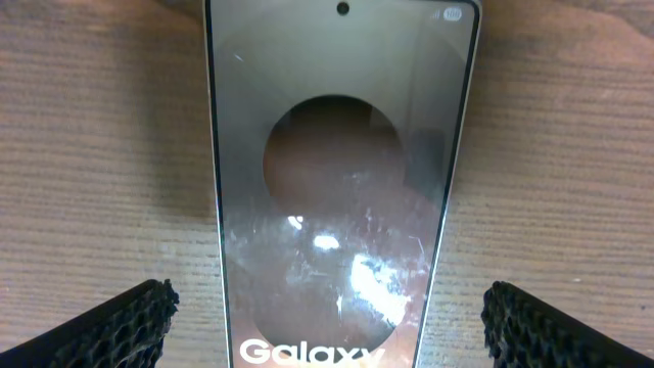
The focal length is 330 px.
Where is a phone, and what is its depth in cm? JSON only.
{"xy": [339, 75], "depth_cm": 9.8}
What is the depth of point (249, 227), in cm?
11.4
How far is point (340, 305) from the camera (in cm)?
12.6
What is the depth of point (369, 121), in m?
0.102
